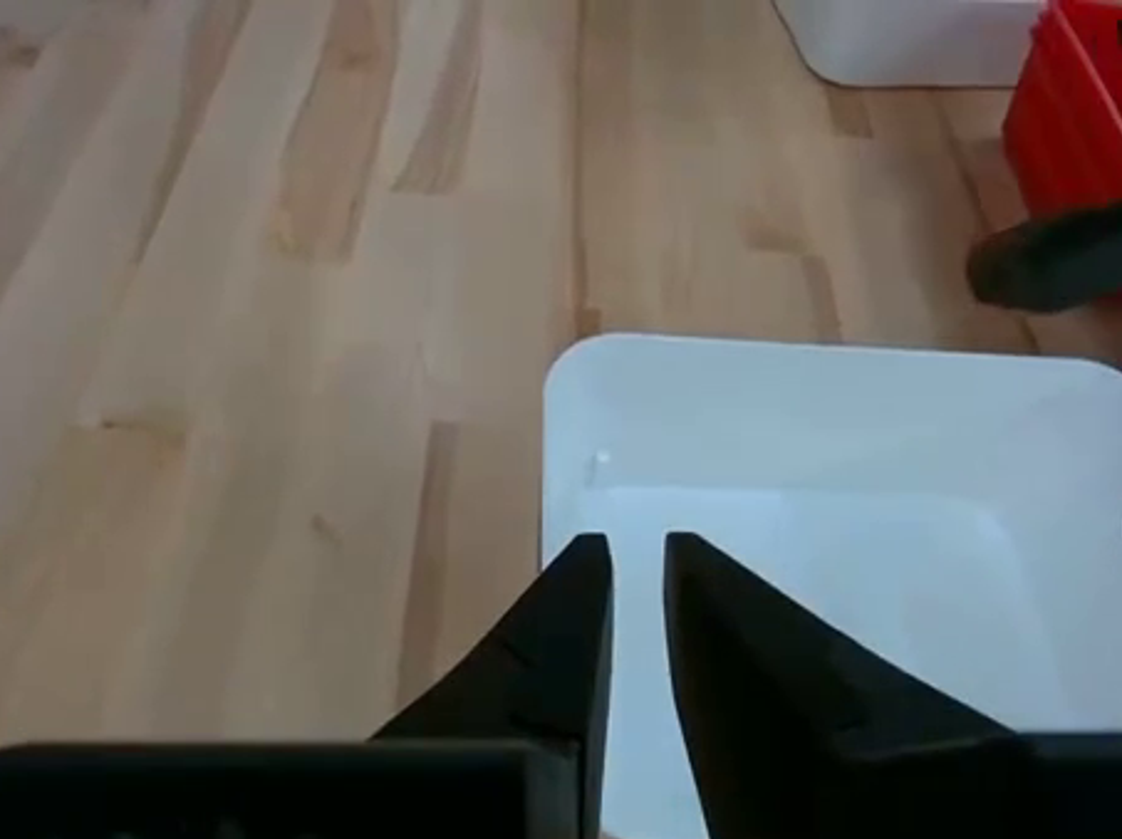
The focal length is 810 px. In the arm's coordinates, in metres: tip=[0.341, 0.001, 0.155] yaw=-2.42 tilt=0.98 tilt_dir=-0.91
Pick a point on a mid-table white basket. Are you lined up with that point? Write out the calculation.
Mid-table white basket: at (882, 570)
Going straight down, the gripper lands at: (568, 808)
Gap right in the image: about 0.114 m
Gap up in the image: about 0.082 m
Image right, in the arm's axes = (cos(yaw), sin(yaw)) = (cos(-2.42), sin(-2.42)) = (-0.751, -0.661)
Image up, in the arm's axes = (-sin(yaw), cos(yaw)) = (0.661, -0.751)
Move = gap right * image right + gap up * image up = 0.114 * (-0.751, -0.661) + 0.082 * (0.661, -0.751) = (-0.031, -0.137) m
New position = tip + move = (0.341, 0.001) + (-0.031, -0.137) = (0.310, -0.136) m
Length of the move = sqrt((-0.031)^2 + (-0.137)^2) = 0.140 m
Lined up (within 0.02 m)? 0.140 >= 0.02, so no
